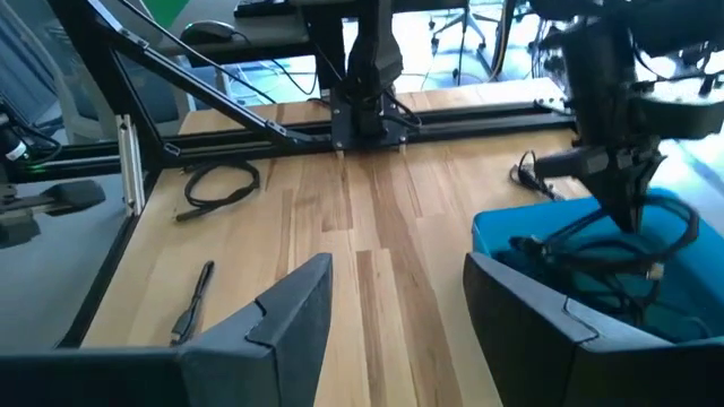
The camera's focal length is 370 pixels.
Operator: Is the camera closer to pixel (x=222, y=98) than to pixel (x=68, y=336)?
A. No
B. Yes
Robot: A
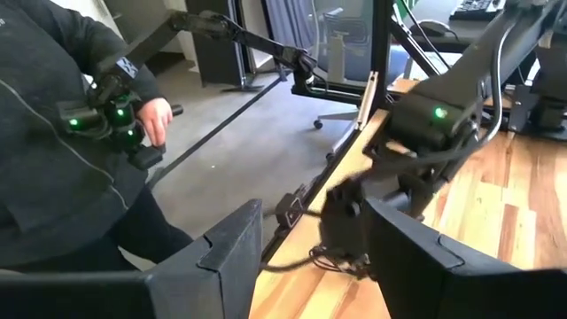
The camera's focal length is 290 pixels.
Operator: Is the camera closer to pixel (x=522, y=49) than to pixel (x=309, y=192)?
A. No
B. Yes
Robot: B
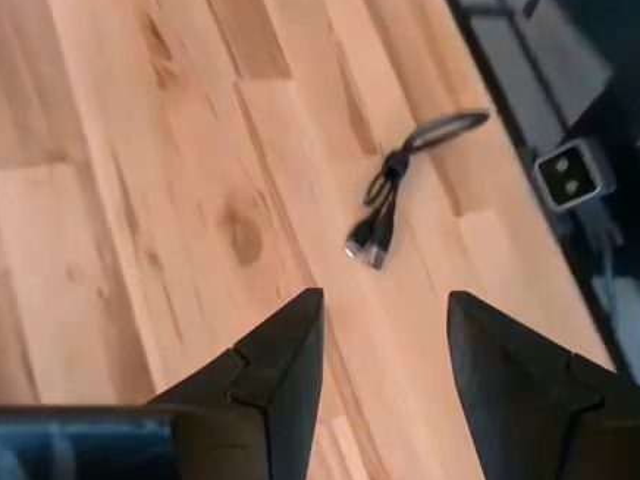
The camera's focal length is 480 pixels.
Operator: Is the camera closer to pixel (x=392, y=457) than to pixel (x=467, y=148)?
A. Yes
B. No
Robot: A
